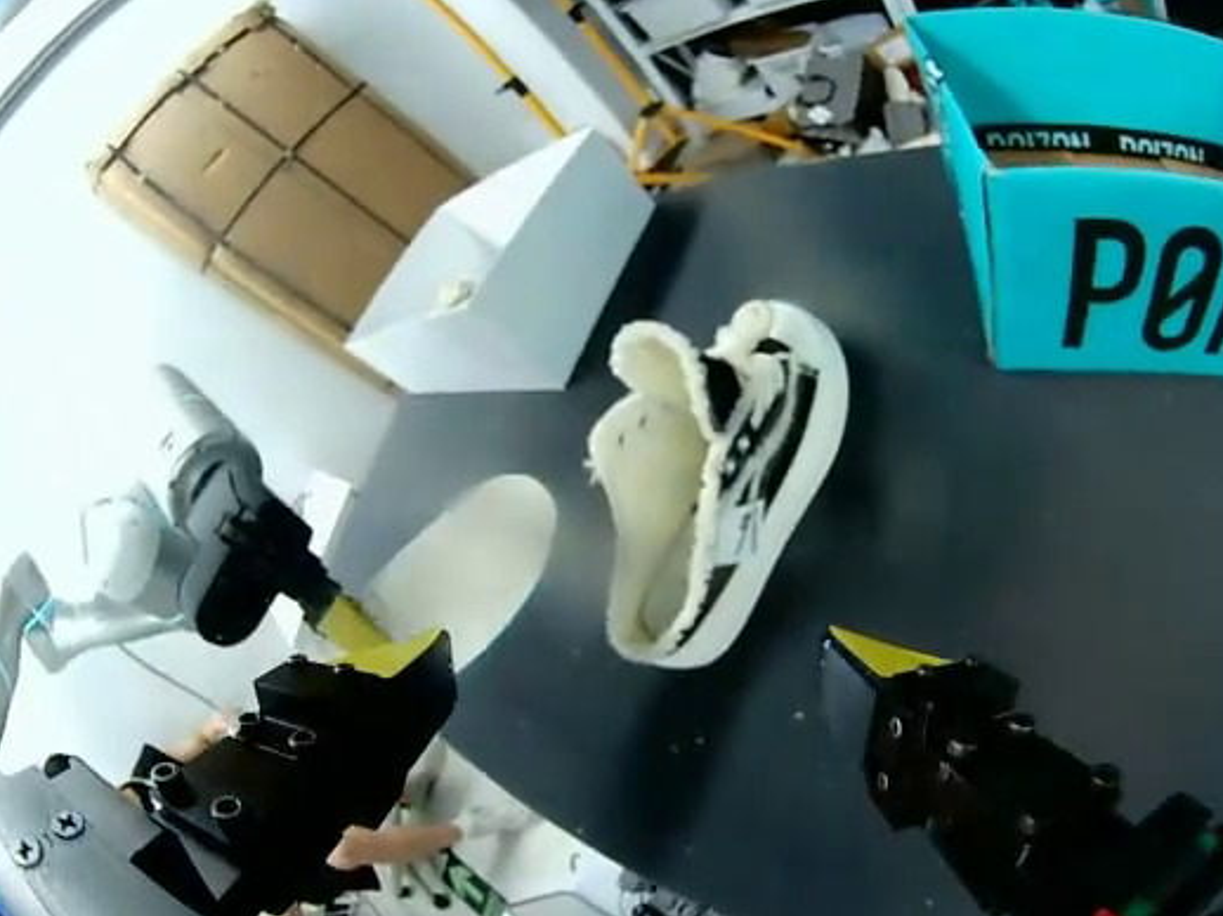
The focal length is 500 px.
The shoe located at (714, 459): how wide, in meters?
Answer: 0.137 m
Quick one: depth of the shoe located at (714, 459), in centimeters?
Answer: 23.9 cm
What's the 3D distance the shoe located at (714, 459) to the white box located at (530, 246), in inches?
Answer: 13.1 in
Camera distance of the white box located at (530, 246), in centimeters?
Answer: 45.1 cm
